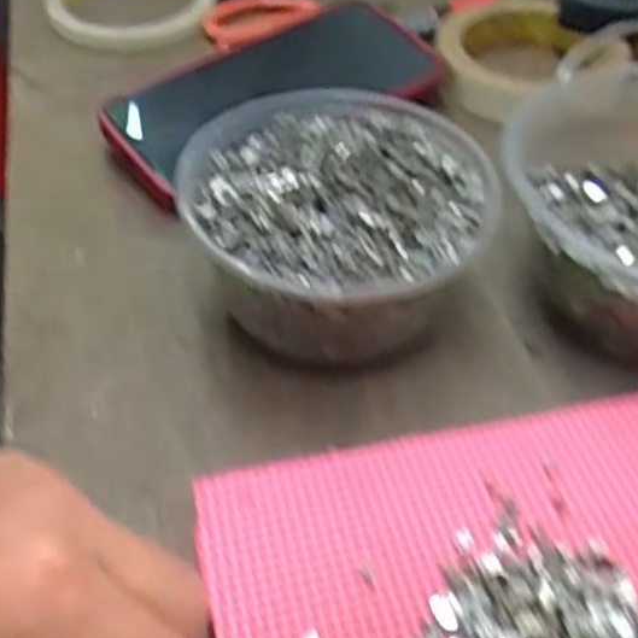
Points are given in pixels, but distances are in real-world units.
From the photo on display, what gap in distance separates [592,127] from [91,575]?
346 mm

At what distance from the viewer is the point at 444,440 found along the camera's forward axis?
0.301 m

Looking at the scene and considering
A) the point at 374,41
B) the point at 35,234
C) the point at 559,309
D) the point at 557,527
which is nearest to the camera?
the point at 557,527

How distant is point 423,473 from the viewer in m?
0.291

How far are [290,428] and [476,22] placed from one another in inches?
10.85

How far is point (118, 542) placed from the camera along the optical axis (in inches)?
8.66

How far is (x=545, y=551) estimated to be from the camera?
0.266 meters

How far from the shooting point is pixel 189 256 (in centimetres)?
37.6

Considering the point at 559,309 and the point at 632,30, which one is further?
the point at 632,30

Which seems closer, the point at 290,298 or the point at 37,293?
the point at 290,298

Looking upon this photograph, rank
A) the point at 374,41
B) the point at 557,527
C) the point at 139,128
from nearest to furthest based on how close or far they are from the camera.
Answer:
the point at 557,527 < the point at 139,128 < the point at 374,41

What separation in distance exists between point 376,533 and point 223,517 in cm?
4.8

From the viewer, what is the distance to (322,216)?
1.000ft

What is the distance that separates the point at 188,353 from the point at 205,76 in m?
0.170

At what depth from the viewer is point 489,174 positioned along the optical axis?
0.325m

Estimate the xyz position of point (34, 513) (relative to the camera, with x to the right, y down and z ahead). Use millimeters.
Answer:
(-67, 45, 209)

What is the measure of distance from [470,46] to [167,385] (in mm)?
273

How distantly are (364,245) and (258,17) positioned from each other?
26.2 cm

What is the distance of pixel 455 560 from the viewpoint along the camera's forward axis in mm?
266

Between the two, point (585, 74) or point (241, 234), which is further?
point (585, 74)

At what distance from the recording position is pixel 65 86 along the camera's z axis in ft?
1.521

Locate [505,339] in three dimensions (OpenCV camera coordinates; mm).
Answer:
(72, 8, 347)

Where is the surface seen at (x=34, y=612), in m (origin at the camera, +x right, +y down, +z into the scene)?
(-0.062, 0.064, 0.194)
